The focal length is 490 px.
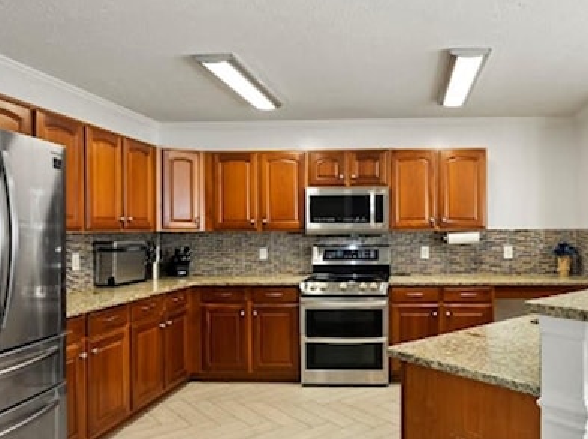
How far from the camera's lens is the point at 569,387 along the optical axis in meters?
1.18

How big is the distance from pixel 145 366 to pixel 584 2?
3601 millimetres

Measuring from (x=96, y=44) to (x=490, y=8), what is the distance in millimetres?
2198

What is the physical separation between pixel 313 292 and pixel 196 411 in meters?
1.29

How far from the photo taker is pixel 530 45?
8.95 ft

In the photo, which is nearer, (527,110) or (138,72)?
(138,72)

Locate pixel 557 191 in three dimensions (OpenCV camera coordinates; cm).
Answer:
(257, -28, 444)

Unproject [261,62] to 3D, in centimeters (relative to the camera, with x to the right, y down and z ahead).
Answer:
(-19, -100, 321)

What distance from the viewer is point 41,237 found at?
7.81 feet

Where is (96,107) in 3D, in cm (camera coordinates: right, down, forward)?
(-157, -91, 427)

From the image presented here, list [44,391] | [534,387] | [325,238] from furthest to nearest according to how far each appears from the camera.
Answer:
[325,238] → [44,391] → [534,387]

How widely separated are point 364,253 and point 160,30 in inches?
110

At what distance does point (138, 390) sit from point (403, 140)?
125 inches

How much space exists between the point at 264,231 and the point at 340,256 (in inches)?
30.8

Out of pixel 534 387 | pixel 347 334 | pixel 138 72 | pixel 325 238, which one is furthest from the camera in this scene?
pixel 325 238

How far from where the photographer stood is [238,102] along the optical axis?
422 cm

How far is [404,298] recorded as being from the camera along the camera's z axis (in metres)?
4.15

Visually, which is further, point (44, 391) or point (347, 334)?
point (347, 334)

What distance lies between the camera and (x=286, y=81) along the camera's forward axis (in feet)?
11.8

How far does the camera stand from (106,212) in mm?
3810

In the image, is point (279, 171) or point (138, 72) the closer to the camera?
point (138, 72)

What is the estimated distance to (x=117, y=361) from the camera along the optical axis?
3.42 m

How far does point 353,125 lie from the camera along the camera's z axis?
4843mm
